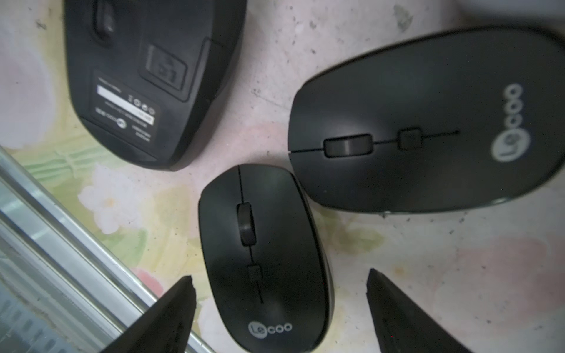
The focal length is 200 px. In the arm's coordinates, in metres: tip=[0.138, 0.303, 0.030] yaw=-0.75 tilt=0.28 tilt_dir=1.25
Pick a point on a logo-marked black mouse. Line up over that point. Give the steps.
Logo-marked black mouse: pixel (154, 53)
Where the gripper would land: (280, 285)
Gap right in the picture ~ -0.044 m
Gap up in the picture ~ 0.093 m
Picture right, in the arm's axes = (cos(yaw), sin(yaw)) = (cos(-0.75), sin(-0.75)) = (0.732, -0.682)
Picture up, in the arm's axes = (-sin(yaw), cos(yaw)) = (0.682, 0.732)
Move = gap right * picture right + gap up * picture up = -0.044 * (0.732, -0.682) + 0.093 * (0.682, 0.732) = (0.031, 0.098) m
Goal = tip + move = (0.138, 0.303) + (0.031, 0.098) = (0.169, 0.401) m
Distance to move = sqrt(0.031**2 + 0.098**2) = 0.103 m
Lined up before moving (within 0.02 m)? 0.103 >= 0.02, so no
